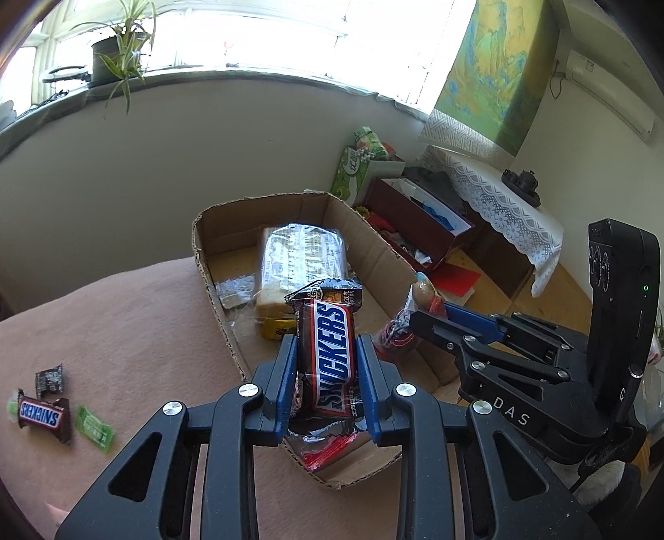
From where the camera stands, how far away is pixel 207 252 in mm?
259

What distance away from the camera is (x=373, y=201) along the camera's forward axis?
0.779m

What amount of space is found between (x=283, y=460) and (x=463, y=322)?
16.6 centimetres

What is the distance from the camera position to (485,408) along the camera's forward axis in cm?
6.4

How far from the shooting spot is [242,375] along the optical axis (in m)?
0.131

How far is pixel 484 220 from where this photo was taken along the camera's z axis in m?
0.911

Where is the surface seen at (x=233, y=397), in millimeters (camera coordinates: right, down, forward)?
(-31, 40, 73)

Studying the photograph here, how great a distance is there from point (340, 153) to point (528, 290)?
3.450 ft

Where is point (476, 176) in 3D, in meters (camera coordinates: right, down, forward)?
(0.587, -0.392, 0.827)

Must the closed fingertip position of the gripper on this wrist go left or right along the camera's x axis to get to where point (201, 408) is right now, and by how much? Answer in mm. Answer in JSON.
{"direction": "left", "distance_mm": 43}

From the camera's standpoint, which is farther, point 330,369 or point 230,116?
point 230,116

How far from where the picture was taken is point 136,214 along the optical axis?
489mm

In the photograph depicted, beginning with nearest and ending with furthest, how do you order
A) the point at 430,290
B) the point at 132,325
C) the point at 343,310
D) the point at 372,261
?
the point at 343,310 < the point at 430,290 < the point at 132,325 < the point at 372,261

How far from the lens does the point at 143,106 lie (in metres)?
0.333

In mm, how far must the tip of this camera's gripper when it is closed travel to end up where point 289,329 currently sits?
83

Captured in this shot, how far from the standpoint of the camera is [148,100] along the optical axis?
33.2cm

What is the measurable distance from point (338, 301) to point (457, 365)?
7.4 cm

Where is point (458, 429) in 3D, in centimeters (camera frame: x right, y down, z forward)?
(4.2, 4.9, 6.3)

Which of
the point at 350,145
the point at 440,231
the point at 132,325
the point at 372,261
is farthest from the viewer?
the point at 350,145

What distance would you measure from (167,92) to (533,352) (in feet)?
2.228

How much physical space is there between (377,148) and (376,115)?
5.66 inches

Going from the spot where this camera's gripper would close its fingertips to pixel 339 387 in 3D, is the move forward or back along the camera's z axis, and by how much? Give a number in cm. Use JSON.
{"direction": "back", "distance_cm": 2.7}

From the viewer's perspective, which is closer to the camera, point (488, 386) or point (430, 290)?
point (488, 386)

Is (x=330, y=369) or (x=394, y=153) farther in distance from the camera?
(x=394, y=153)

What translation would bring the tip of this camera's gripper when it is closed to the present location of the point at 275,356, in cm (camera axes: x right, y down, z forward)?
(-4.4, 3.4, 7.9)

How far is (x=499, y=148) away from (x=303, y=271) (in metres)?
1.753

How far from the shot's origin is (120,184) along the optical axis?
1.345ft
